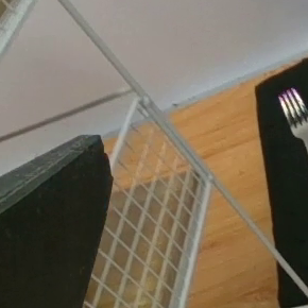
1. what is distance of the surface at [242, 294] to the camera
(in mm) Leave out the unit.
684
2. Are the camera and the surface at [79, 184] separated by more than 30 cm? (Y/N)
N
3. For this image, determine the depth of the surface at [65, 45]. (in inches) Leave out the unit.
38.1
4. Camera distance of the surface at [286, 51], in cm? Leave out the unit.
91.4
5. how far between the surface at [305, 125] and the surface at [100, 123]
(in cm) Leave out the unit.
38.3
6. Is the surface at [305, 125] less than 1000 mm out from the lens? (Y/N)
Y
